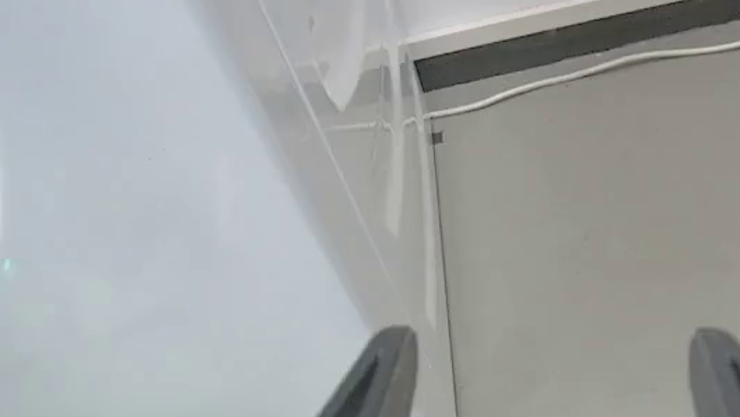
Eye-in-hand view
I want to know how far the point at (62, 272) is from the camera.

32.4cm

What's the difference between how far the point at (584, 291) is and how far the washing machine located at (62, 232) is from the camera?

27.6cm

How far does the point at (210, 388) lie from the point of view of this shot?

38.3cm

Quick one: depth of the point at (508, 191)?

71.0cm

Which is closer: the point at (714, 217), the point at (704, 4)?

the point at (714, 217)

